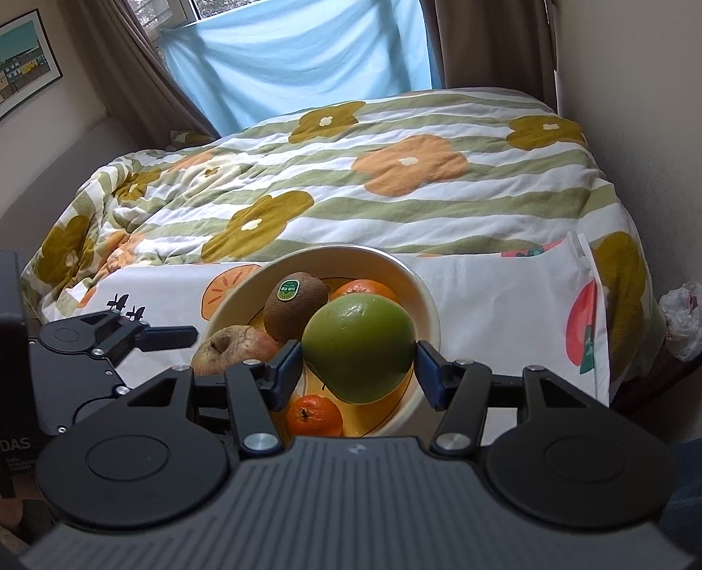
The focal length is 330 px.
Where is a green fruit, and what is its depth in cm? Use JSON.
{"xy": [359, 341], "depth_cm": 12.7}
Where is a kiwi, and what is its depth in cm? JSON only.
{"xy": [301, 293], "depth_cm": 25.9}
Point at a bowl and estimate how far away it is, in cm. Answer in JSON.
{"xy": [337, 266], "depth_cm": 29.9}
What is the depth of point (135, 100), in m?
1.32
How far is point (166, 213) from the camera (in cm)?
100.0
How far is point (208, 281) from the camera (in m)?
0.37
